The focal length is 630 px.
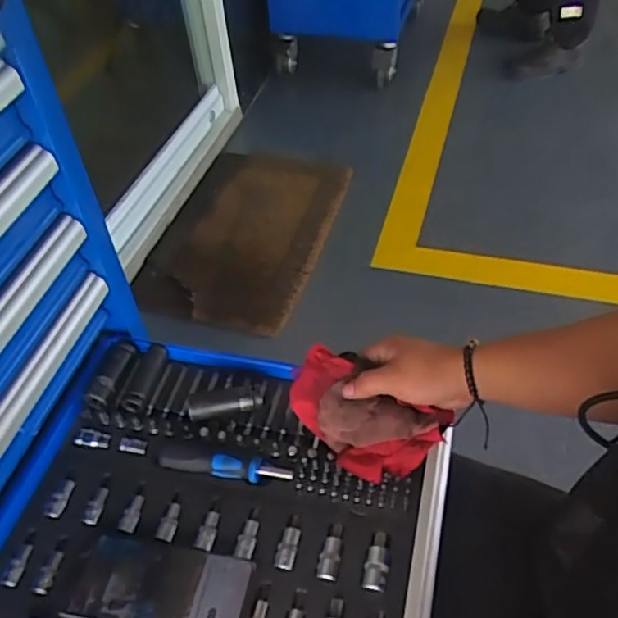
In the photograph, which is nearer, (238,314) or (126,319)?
(126,319)

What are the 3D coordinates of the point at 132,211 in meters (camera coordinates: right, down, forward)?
(-0.471, -0.261, 1.684)

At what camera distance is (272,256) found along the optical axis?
168.7cm

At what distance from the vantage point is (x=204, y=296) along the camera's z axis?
1.591m

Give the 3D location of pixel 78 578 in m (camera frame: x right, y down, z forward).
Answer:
(-0.207, 0.241, 0.559)

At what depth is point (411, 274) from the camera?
63.75 inches

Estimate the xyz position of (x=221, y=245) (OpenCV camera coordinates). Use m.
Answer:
(-0.243, -0.176, 1.749)

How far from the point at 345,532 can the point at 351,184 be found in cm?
141.0

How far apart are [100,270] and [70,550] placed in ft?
0.934

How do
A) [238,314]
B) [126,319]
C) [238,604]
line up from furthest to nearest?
1. [238,314]
2. [126,319]
3. [238,604]

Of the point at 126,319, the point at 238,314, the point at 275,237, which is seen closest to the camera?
the point at 126,319

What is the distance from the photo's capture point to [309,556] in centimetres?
56.9

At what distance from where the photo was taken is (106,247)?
67.1cm

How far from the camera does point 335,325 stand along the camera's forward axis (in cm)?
150.5

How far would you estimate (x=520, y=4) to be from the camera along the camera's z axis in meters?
2.239

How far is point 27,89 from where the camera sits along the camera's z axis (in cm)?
53.2

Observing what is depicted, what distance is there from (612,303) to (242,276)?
903 millimetres

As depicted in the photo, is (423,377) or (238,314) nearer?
(423,377)

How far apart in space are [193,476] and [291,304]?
923 mm

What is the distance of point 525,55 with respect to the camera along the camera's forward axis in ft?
6.908

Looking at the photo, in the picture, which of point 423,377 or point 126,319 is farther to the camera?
point 126,319

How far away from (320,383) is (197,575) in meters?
0.210

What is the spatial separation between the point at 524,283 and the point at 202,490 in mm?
1122
